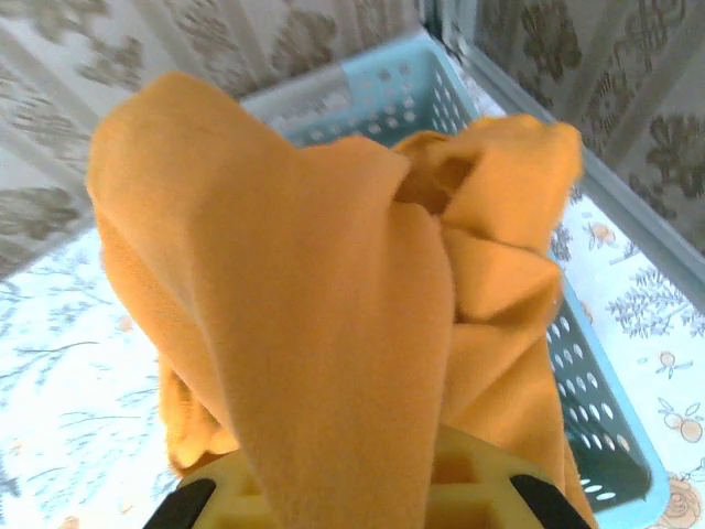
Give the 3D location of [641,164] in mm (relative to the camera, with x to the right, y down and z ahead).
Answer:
(222, -77, 331)

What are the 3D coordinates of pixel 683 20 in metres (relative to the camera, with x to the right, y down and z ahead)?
(0.188, -0.139, 0.244)

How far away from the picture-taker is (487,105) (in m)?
0.360

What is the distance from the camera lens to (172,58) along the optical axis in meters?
0.334

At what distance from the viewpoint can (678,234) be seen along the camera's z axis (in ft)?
1.050

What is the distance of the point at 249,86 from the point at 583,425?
0.371m

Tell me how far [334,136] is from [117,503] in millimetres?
305

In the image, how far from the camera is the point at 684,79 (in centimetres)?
26.3

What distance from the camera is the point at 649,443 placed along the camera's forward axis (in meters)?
0.187

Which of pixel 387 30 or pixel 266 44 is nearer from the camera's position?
pixel 266 44

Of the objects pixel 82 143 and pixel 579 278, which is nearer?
pixel 579 278

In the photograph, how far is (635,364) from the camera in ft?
0.890

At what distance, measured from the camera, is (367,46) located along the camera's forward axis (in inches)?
16.83

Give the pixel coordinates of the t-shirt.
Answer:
(318, 298)

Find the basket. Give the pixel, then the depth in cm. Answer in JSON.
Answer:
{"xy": [600, 380], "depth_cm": 20.3}

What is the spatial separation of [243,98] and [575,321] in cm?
33.7

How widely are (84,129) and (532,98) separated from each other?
0.387 m

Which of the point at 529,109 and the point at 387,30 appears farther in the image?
the point at 387,30

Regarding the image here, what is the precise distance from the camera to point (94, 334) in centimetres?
34.7
